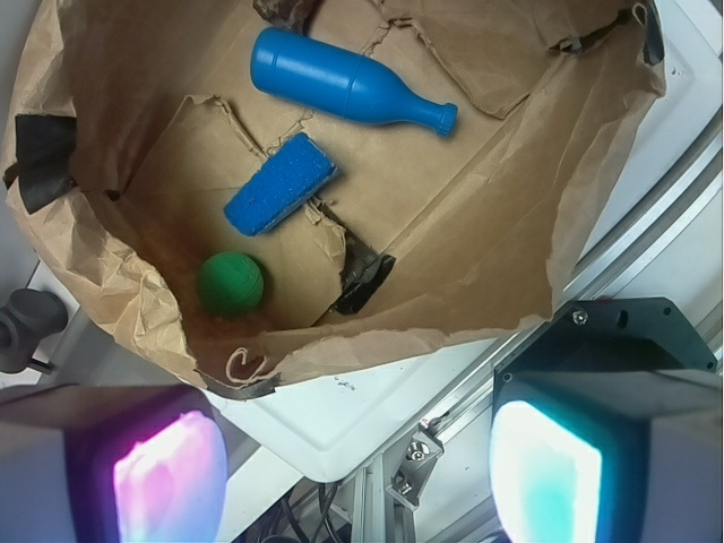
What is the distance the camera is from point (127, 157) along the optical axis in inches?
8.96

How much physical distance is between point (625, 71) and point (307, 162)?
138mm

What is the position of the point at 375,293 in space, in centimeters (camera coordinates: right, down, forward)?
(1.9, 1.0, 23.1)

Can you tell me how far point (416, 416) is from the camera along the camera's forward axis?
264 millimetres

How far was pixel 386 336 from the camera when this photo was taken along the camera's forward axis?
122 millimetres

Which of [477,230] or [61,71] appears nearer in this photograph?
[61,71]

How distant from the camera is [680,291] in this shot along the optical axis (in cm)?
22.2

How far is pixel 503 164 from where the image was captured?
0.686ft

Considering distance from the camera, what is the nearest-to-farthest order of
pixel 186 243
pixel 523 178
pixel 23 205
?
1. pixel 23 205
2. pixel 523 178
3. pixel 186 243

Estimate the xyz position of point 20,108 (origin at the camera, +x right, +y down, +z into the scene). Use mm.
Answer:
(-126, -66, 131)

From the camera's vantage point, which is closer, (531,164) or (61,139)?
(61,139)

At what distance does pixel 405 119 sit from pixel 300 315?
0.442ft

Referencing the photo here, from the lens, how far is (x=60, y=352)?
294 millimetres

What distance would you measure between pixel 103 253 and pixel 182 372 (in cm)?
6.1

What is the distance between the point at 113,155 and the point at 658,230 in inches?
13.13

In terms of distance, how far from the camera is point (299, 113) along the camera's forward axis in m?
0.218

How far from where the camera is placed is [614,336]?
224 mm

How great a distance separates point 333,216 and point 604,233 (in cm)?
16.8

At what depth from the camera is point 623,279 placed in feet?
0.736

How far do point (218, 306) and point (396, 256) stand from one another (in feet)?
0.365

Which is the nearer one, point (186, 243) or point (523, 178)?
point (523, 178)

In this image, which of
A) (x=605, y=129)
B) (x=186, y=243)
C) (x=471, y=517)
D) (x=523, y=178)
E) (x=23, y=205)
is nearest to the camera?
(x=605, y=129)

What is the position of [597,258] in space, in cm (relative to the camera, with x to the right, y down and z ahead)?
(15.7, -1.1, 22.4)
